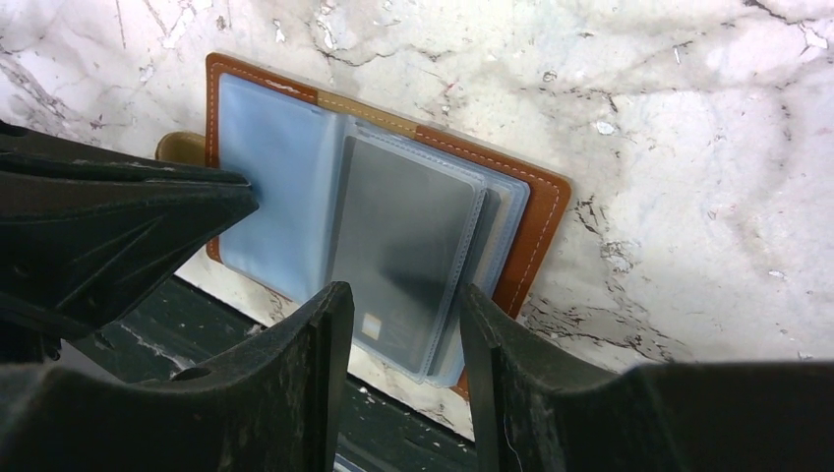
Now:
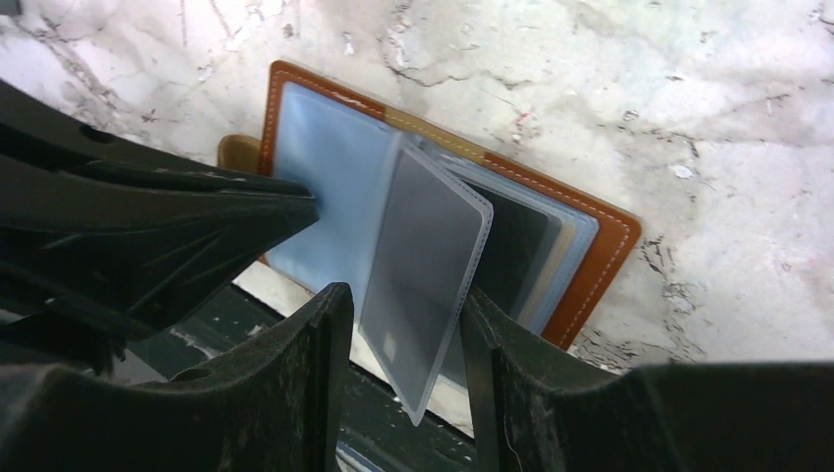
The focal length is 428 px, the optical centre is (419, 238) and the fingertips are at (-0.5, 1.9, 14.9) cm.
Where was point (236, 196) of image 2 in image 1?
[164, 185]
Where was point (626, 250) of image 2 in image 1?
[559, 212]
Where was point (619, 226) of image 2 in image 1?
[549, 188]
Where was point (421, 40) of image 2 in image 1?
[346, 20]
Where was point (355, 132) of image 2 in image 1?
[291, 118]
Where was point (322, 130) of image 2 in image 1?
[259, 119]
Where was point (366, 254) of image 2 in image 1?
[315, 243]
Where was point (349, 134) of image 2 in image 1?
[285, 121]
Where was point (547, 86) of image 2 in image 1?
[468, 54]
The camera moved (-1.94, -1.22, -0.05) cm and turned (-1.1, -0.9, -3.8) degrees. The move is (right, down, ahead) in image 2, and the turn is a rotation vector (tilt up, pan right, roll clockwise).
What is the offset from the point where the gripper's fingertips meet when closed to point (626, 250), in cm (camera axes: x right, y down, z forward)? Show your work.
Same point in image 1: (559, 212)
Lens distortion: small
With the camera's turn undone = (559, 212) rotated by (1.1, 0.9, 3.8) degrees = (568, 213)
Disparity in x = 568 - 626 = -58 px
Pixels from centre = 568 - 419 = 149 px
Depth = (focal length * move right - pixels from centre * move ahead) / disparity = (428 * (-1.94) - 149 * (-0.05)) / (-58) = (-830.32 - (-7.45)) / (-58) = -822.87 / (-58) = 14.2 cm
Right of the camera = (x - centre x) * depth / focal length = (626 - 419) * 14.2 / 428 = 6.9 cm
Down from the camera = (y - centre y) * depth / focal length = (250 - 238) * 14.2 / 428 = 0.4 cm
From the fingertips = (right, down, depth) - fingertips = (6.9, 0.4, 14.2) - (-0.5, 1.9, 14.9) = (7.4, -1.5, -0.7) cm
Is that point where the fingertips would close? no
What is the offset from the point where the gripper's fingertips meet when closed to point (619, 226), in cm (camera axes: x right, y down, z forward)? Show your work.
Same point in image 1: (549, 188)
Lens distortion: small
With the camera's turn undone = (549, 188) rotated by (1.1, 0.9, 3.8) degrees = (560, 188)
Disparity in x = 560 - 619 = -59 px
Pixels from centre = 560 - 419 = 141 px
Depth = (focal length * move right - pixels from centre * move ahead) / disparity = (428 * (-1.94) - 141 * (-0.05)) / (-59) = (-830.32 - (-7.05)) / (-59) = -823.27 / (-59) = 14.0 cm
Right of the camera = (x - centre x) * depth / focal length = (619 - 419) * 14.0 / 428 = 6.5 cm
Down from the camera = (y - centre y) * depth / focal length = (226 - 238) * 14.0 / 428 = -0.4 cm
From the fingertips = (right, down, depth) - fingertips = (6.5, -0.4, 14.0) - (-0.5, 1.9, 14.9) = (7.0, -2.3, -0.9) cm
Is that point where the fingertips would close? no
